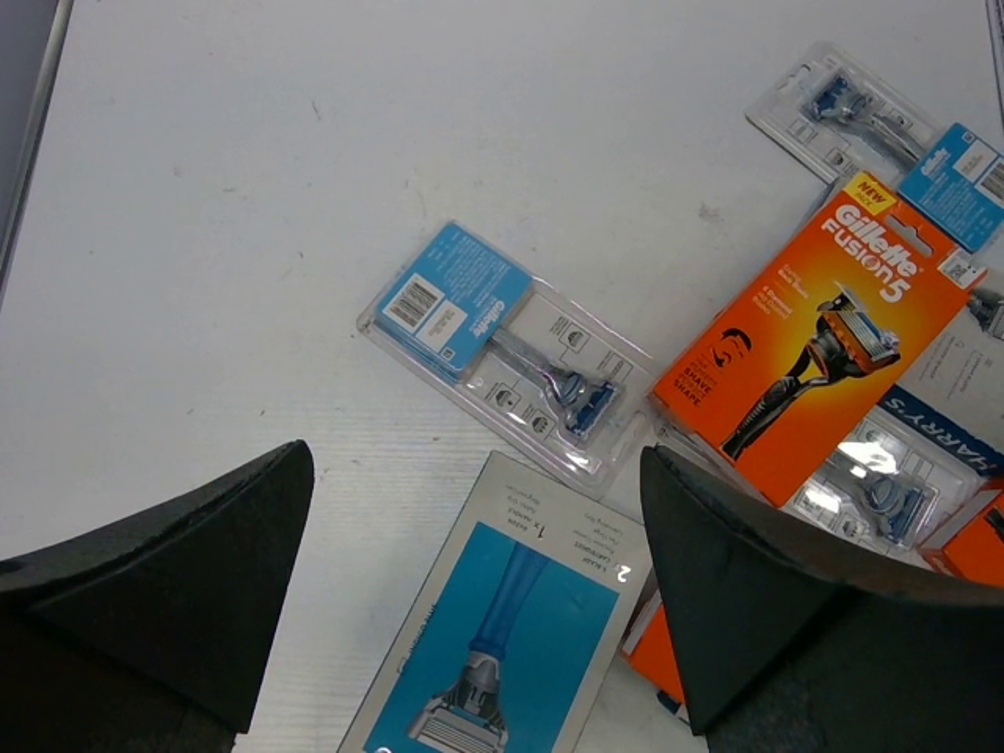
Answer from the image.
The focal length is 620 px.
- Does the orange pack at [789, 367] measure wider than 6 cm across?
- Yes.
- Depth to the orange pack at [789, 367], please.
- Around 361 mm.
